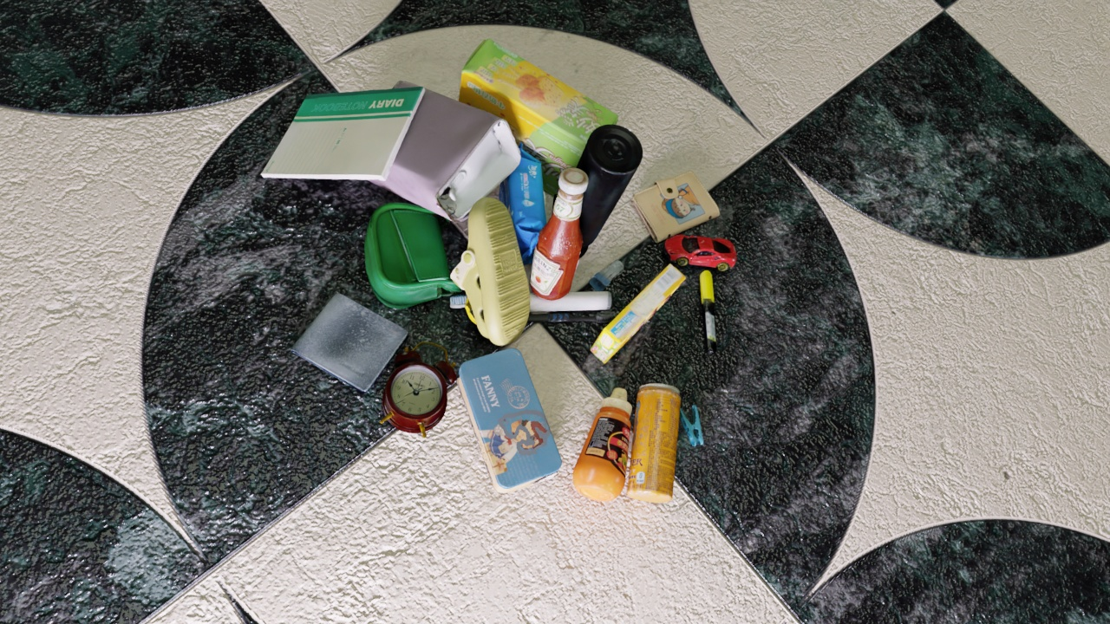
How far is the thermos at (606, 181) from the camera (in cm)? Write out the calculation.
Opposite edges: (641, 144), (581, 252)
Actual span across the view ≈ 16.1 cm
Span in pixels = √((641 − 581)² + (252 − 144)²) = 124 px
Focal length ≈ 800 px
Distance = focal length × actual span / span in pixels = 800 × 16.1 / 124 = 103.9 cm
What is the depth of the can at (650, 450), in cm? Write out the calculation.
Opposite edges: (661, 383), (648, 501)
Actual span across the view ≈ 15.4 cm
Span in pixels = √((661 − 648)² + (501 − 383)²) = 119 px
Distance = focal length × actual span / span in pixels = 800 × 15.4 / 119 = 103.5 cm
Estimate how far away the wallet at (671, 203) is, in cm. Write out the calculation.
Opposite edges: (642, 219), (707, 190)
Actual span across the view ≈ 10.5 cm
Span in pixels = √((707 − 642)² + (219 − 190)²) = 71 px
Distance = focal length × actual span / span in pixels = 800 × 10.5 / 71 = 118.3 cm
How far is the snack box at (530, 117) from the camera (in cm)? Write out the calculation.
Opposite edges: (470, 56), (581, 155)
Actual span across the view ≈ 20.7 cm
Span in pixels = √((581 − 470)² + (155 − 56)²) = 149 px
Distance = focal length × actual span / span in pixels = 800 × 20.7 / 149 = 111.1 cm
